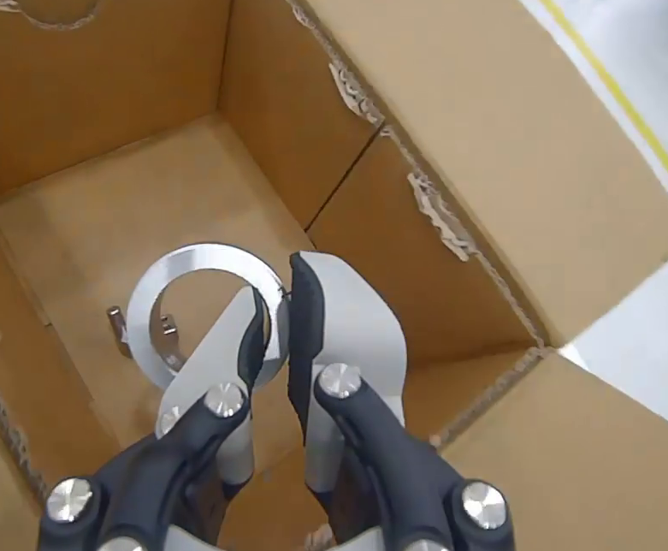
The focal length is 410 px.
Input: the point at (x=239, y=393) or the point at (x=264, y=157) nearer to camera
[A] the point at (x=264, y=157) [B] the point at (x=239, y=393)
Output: [B]
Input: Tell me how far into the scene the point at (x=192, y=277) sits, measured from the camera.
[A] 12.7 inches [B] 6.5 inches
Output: [A]
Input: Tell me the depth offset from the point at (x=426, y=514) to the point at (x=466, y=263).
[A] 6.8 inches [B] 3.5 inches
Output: [A]
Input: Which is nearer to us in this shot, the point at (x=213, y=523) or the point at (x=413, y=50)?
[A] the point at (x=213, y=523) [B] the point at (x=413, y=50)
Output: [A]
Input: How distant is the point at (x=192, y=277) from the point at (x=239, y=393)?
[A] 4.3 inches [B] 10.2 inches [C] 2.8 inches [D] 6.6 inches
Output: [B]
